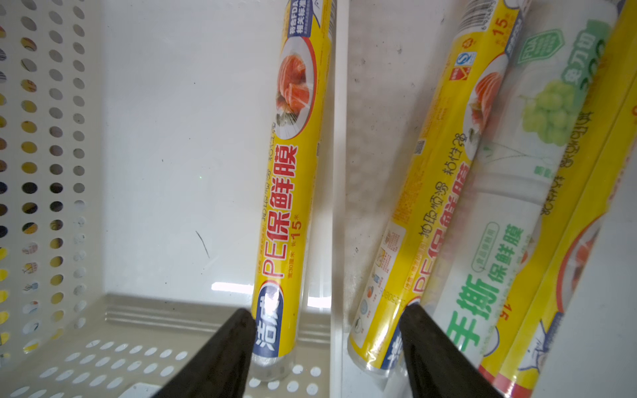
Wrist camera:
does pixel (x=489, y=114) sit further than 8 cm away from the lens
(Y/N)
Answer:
Y
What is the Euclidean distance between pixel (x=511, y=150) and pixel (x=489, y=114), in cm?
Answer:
3.0 cm
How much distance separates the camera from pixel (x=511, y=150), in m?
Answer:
0.144 m
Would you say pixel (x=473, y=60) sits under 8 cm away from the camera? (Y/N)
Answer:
N
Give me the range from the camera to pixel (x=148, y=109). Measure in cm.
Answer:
21.5 cm
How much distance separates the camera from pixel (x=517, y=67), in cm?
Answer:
15.2 cm
